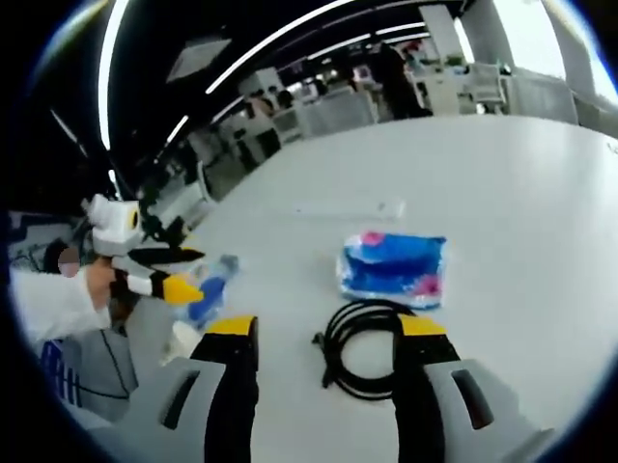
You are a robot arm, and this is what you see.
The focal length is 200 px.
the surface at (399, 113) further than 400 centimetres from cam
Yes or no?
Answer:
No
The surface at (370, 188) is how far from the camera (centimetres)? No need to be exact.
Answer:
Estimated at 42 centimetres.
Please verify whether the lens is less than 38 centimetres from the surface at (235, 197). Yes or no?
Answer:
No
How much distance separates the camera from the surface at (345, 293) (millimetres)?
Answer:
About 255 millimetres.
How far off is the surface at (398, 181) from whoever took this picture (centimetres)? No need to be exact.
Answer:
Its depth is about 40 centimetres.
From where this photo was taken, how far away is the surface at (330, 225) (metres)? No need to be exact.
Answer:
Roughly 0.38 metres.
